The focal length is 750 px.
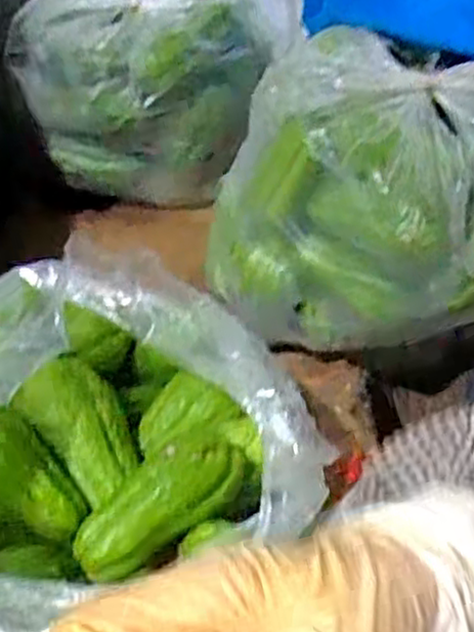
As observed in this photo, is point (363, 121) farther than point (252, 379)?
Yes

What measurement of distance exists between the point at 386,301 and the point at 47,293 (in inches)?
10.93

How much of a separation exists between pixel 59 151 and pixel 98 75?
0.141 m

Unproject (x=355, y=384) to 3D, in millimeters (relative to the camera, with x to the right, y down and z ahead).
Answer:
(115, 67, 720)

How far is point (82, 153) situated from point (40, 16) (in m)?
0.151

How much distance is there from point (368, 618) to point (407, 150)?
50.4cm

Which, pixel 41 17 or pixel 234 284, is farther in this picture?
pixel 41 17

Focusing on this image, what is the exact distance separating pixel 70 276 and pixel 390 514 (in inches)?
17.38

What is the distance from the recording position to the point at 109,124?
876 mm

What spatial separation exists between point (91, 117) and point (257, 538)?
0.587 metres

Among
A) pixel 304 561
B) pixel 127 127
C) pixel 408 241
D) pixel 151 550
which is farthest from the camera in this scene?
pixel 127 127

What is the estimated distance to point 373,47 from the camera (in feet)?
2.272

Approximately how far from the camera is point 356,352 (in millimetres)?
747

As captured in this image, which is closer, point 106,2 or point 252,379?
point 252,379

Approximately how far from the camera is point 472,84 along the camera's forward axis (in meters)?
0.682

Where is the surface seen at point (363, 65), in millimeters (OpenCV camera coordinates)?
(110, -214, 665)

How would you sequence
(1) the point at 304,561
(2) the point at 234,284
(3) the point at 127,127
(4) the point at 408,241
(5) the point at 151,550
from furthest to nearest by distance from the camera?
(3) the point at 127,127, (2) the point at 234,284, (4) the point at 408,241, (5) the point at 151,550, (1) the point at 304,561

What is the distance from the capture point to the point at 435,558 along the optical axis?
0.211 m

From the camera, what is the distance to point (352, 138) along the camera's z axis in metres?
0.623

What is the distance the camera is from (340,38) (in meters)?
0.713

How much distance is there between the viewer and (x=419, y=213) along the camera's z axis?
1.976 ft

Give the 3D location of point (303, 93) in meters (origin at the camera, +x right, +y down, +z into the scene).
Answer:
(0.057, -0.187, 0.656)

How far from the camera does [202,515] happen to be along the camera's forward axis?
0.512 m
